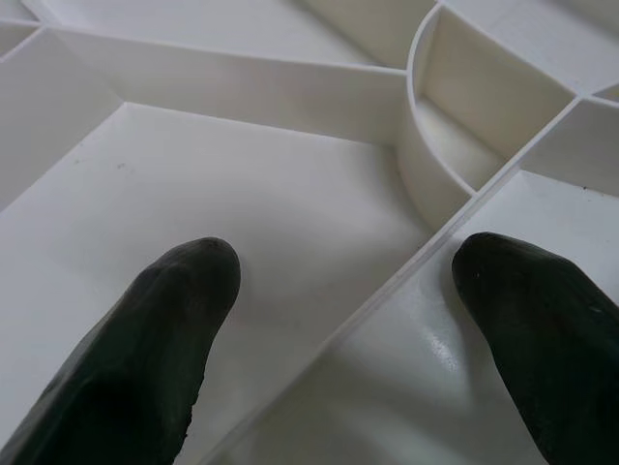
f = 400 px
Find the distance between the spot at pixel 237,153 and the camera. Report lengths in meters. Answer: 0.135 meters
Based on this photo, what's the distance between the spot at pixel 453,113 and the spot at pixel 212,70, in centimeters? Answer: 7.6 centimeters
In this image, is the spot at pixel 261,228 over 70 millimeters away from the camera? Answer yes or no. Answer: Yes
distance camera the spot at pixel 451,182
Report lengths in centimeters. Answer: 10.4 centimeters
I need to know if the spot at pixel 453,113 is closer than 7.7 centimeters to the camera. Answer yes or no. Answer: No
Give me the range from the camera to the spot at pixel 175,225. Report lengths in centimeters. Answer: 12.6 centimeters
